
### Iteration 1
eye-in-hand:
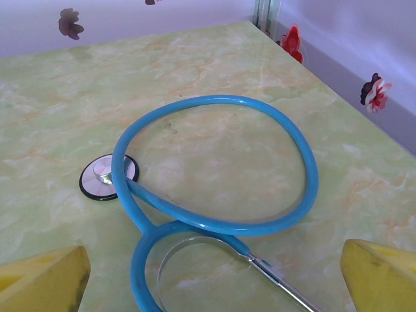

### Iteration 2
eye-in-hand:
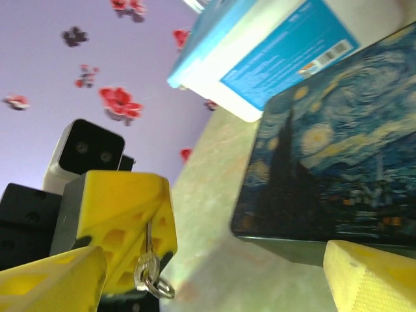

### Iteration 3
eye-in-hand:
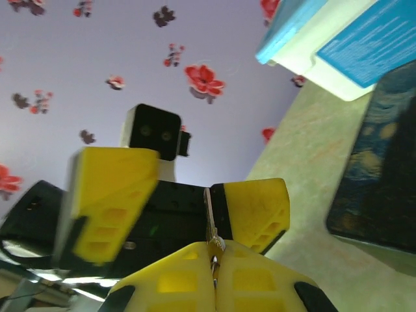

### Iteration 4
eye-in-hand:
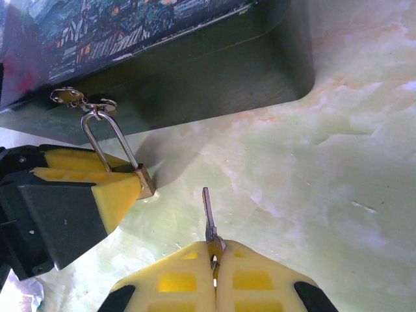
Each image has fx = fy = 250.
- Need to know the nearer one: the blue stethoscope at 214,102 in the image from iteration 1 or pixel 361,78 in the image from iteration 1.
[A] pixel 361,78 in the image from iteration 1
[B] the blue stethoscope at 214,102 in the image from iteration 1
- B
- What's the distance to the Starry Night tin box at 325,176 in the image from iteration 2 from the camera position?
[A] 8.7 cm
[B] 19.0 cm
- B
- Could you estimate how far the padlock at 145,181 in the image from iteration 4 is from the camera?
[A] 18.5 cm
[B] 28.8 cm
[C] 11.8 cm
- A
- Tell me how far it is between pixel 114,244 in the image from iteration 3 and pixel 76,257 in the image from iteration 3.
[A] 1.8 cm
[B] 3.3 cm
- A
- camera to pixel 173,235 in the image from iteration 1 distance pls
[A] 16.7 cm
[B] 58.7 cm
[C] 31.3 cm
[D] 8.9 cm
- A
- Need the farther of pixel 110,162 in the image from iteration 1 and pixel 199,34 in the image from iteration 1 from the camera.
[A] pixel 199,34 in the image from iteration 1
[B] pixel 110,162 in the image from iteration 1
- A
